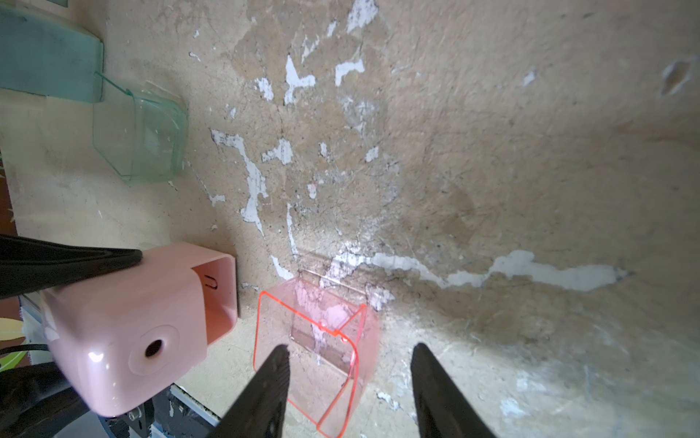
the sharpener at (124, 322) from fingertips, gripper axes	4 in to the left; 0 in up; 1 in forward
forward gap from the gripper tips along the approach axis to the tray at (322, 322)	2 in
